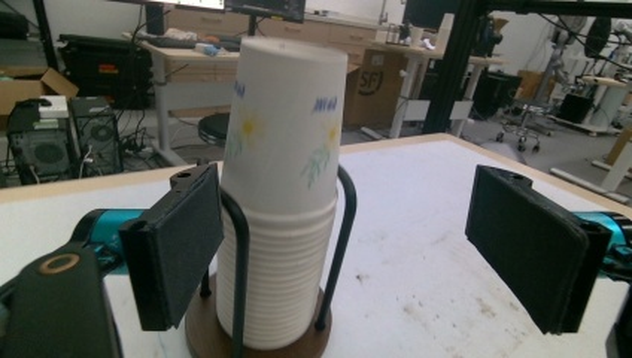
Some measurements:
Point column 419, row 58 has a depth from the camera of 2.16m.
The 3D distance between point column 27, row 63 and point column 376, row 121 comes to 2.53m.
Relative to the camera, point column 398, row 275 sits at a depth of 0.31m.
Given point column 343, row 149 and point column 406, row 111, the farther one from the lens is point column 406, row 111.
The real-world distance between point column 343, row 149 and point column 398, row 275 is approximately 0.31m.
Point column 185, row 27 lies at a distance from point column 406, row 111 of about 1.54m.
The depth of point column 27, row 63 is 2.13m.
